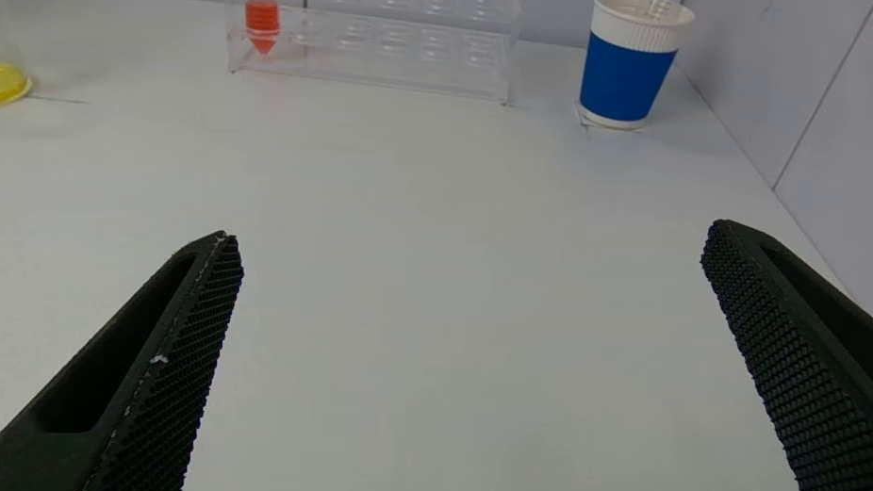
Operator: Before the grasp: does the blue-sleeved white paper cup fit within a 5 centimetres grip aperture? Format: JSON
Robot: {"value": false}
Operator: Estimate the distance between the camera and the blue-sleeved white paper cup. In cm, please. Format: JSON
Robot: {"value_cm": 45.4}
